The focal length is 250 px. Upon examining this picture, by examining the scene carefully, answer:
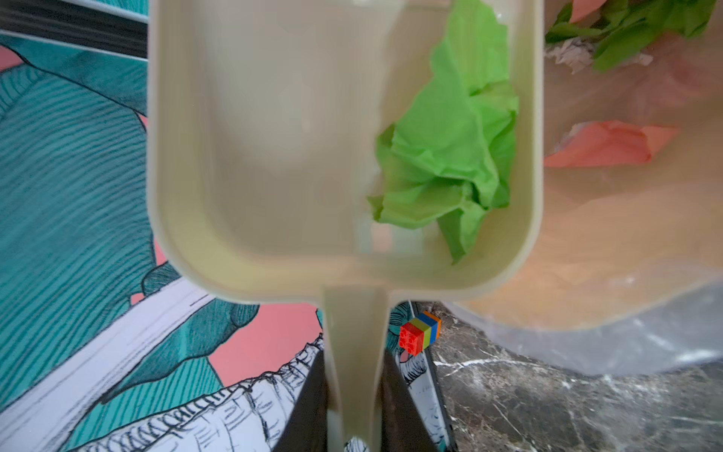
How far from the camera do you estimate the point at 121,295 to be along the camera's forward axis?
270 millimetres

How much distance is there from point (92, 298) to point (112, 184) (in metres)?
0.118

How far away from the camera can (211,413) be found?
11.47 inches

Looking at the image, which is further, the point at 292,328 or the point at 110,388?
the point at 292,328

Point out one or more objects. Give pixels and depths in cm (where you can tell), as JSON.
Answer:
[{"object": "coloured brick", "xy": [420, 332], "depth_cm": 39.3}, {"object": "dustpan", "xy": [274, 156]}]

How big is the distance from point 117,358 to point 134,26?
1.213ft

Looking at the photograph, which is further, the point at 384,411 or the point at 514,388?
the point at 514,388

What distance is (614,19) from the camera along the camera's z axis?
18.9 centimetres

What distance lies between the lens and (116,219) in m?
0.285

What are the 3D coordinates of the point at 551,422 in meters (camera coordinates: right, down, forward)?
(0.248, 0.240, 0.319)

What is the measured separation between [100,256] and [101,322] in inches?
2.50

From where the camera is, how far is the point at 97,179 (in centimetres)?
28.5

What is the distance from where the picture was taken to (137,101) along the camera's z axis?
0.328 m

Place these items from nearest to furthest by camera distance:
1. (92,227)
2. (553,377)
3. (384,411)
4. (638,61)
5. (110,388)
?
(384,411), (638,61), (110,388), (92,227), (553,377)

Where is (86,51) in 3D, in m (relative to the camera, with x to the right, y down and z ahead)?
(-0.328, -0.191, 0.310)

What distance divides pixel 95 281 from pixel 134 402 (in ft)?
0.397

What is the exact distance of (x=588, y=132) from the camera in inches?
8.96

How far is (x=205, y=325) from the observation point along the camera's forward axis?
1.011 feet
